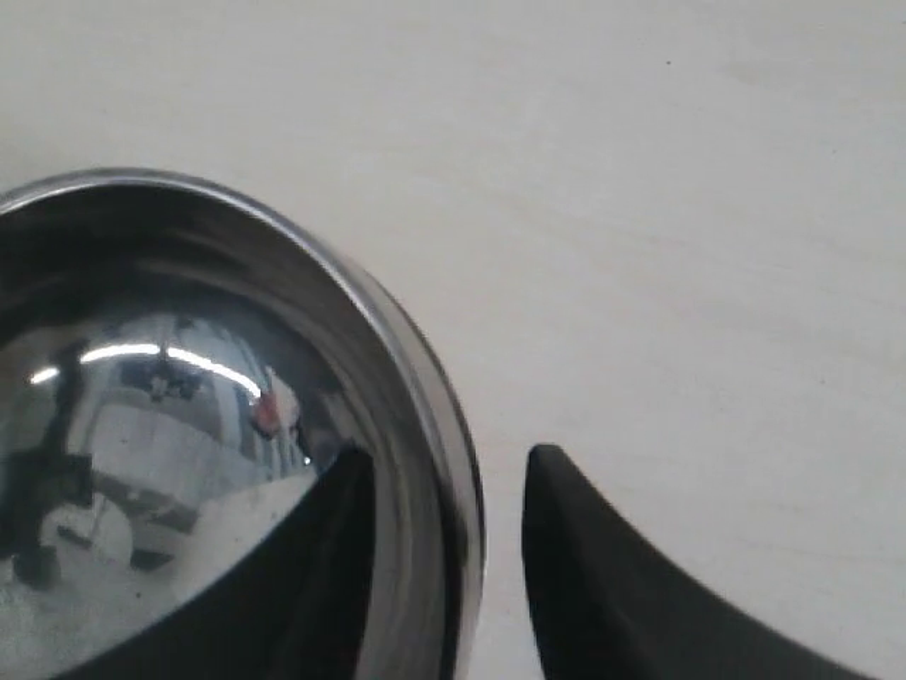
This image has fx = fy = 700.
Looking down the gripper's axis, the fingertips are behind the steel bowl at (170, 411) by 34mm.
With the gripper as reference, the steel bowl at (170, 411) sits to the left.
